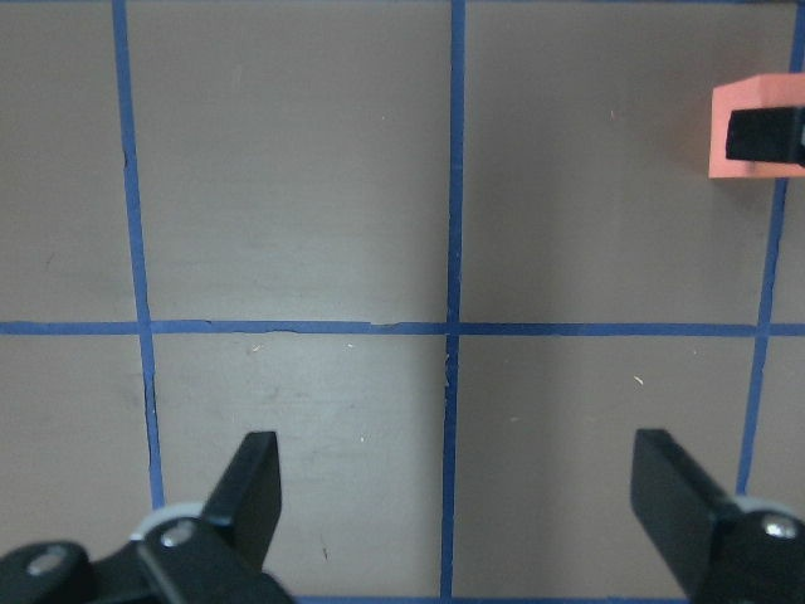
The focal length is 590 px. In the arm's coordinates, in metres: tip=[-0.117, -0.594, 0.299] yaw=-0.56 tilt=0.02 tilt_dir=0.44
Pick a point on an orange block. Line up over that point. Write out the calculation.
Orange block: at (764, 91)
Spot straight below the gripper: (431, 279)
Gap right in the image ≈ 0.208 m
Gap up in the image ≈ 0.124 m
Image right, in the arm's axes = (cos(yaw), sin(yaw)) = (cos(-0.56), sin(-0.56)) = (0.847, -0.531)
Image up, in the arm's axes = (-sin(yaw), cos(yaw)) = (0.531, 0.847)
Move = gap right × image right + gap up × image up = 0.208 × (0.847, -0.531) + 0.124 × (0.531, 0.847) = (0.242, -0.005) m
New position = tip + move = (-0.117, -0.594) + (0.242, -0.005) = (0.125, -0.599) m
Distance to move = √(0.242² + (-0.005)²) = 0.242 m
Already lined up (within 0.02 m)? 0.242 ≥ 0.02, so no
